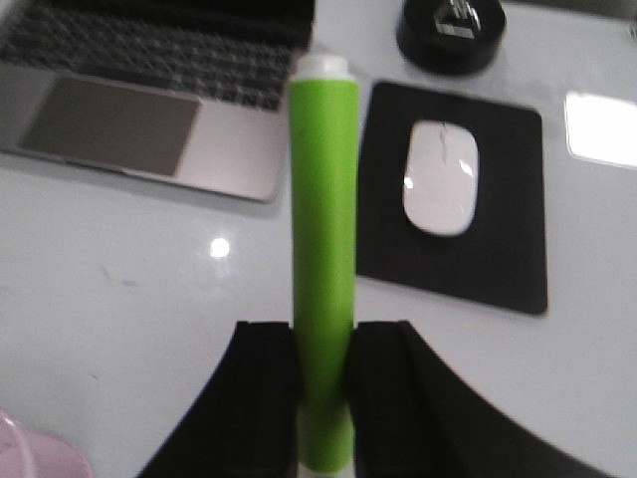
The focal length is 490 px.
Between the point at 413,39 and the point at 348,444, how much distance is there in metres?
0.454

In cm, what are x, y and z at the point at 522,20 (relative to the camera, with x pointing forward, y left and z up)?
(54.7, -22.8, 22.9)

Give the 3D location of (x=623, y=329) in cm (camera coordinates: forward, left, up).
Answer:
(37.4, -23.3, -7.7)

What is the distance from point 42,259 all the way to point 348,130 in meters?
0.361

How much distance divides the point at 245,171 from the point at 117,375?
0.186m

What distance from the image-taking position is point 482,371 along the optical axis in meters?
0.353

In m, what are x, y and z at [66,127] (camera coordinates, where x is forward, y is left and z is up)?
(0.432, 0.218, 0.087)

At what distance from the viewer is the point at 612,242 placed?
1.354ft

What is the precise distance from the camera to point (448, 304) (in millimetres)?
378

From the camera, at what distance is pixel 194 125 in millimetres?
441

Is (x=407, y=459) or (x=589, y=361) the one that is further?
(x=589, y=361)

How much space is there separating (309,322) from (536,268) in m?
0.342

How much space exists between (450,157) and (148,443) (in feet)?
1.029

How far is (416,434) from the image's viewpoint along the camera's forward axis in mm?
81

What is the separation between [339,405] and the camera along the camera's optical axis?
0.110m

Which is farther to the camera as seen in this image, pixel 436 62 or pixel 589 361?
pixel 436 62

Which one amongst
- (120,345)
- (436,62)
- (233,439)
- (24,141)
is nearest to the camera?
(233,439)

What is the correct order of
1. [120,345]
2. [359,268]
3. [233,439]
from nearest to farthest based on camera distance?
1. [233,439]
2. [120,345]
3. [359,268]

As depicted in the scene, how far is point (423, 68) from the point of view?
0.502 meters

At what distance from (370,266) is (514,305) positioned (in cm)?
11.3

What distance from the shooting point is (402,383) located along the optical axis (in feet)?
0.303

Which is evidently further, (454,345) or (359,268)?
(359,268)

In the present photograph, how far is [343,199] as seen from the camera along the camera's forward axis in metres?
0.097
